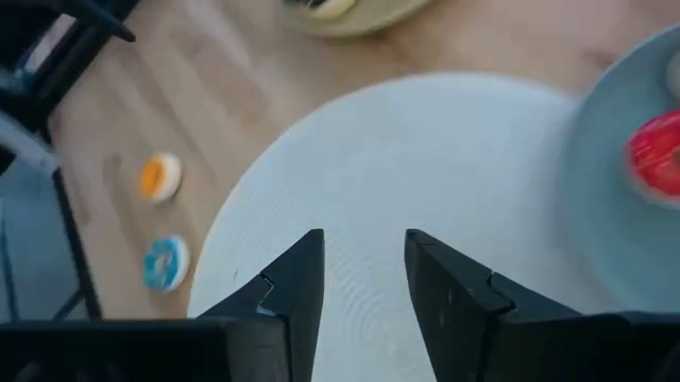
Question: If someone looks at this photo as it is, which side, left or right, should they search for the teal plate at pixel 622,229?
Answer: right

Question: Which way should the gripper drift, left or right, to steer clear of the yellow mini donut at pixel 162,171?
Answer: right

